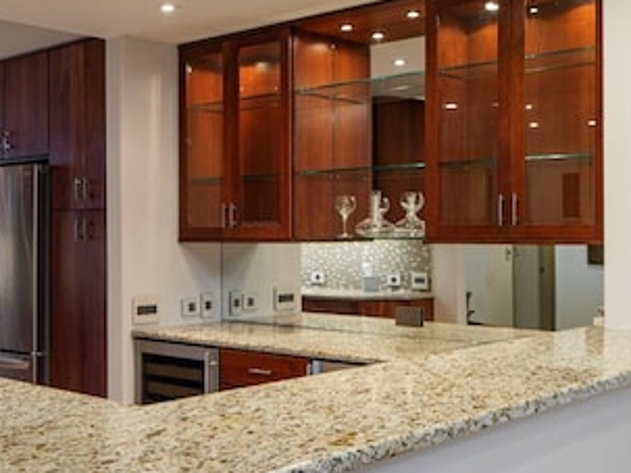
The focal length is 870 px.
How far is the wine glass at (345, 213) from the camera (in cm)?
405.5
